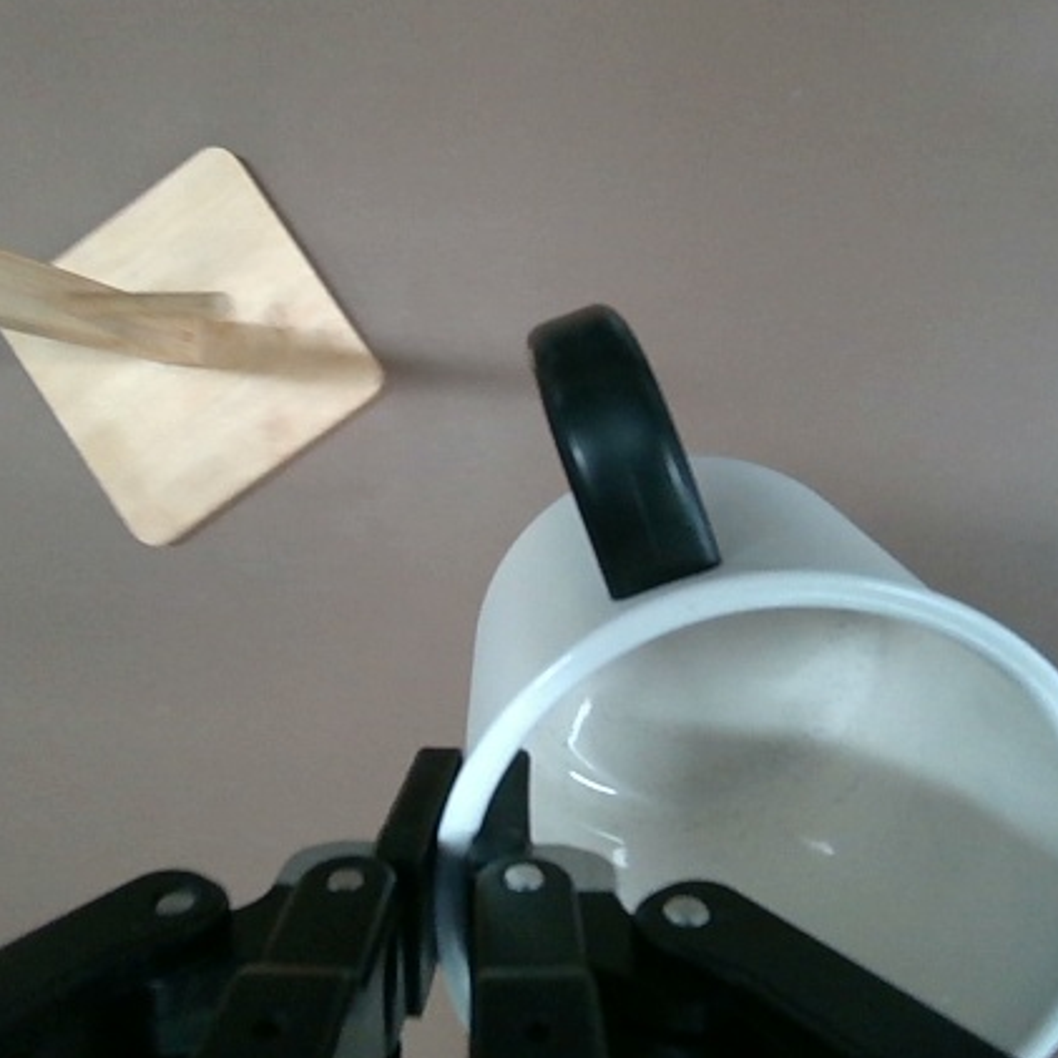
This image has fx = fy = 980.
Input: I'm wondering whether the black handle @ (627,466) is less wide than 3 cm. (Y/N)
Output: Y
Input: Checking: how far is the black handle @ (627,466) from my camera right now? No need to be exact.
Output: About 13 cm
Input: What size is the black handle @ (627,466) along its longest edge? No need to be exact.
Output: About 4 cm
